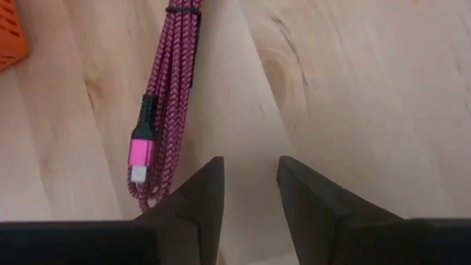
Query: How far left or right, up or down, and forward or back must the fingertips move to reach the orange basket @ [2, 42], in cm?
Result: 12.8 cm to the left, 4.7 cm up, 4.2 cm forward.
